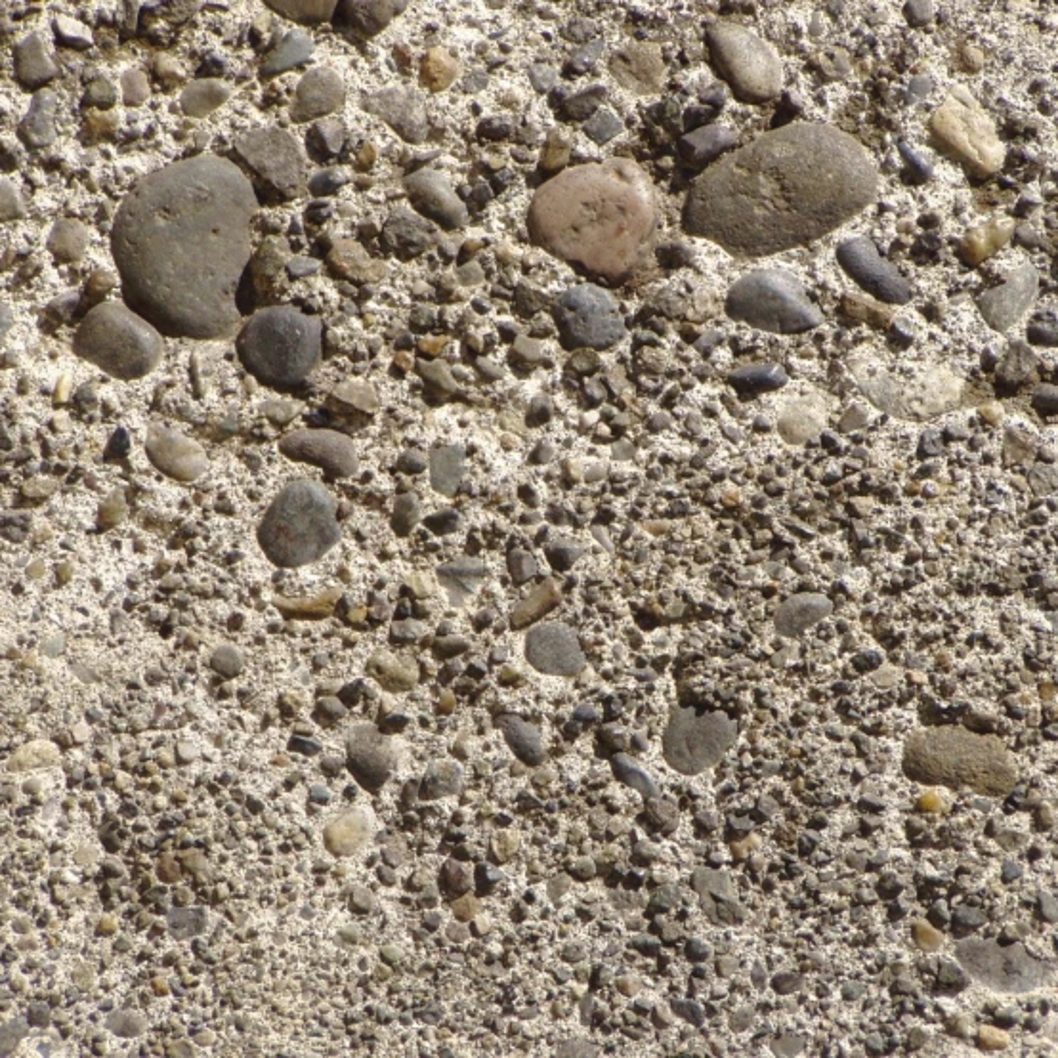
The flat oval stone seen at column 782, row 190: how long? Give it in metres. Leave out the unit. -> 0.040
How wide must the gripper open to fit around the flat oval stone seen at column 782, row 190? Give it in metres. Leave out the unit. -> 0.024
So how far away from us is the flat oval stone seen at column 782, row 190 in this picture? Give it in metres. Leave out the unit. -> 0.314
The large gray pebble seen at column 186, row 245 — how wide is it in reality? Give it in metres. Leave out the unit. -> 0.028
what is distance of the large gray pebble seen at column 186, row 245 to the camera
Give it in metres. Leave out the unit. -> 0.311
